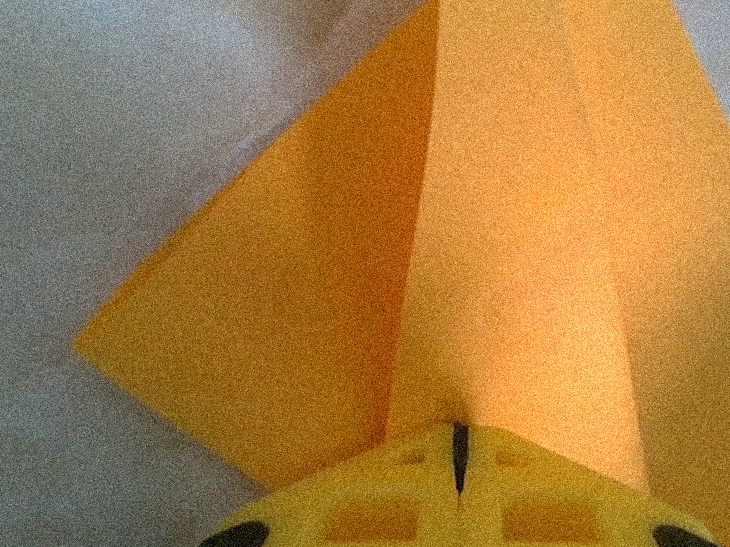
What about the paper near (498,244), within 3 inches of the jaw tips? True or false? true
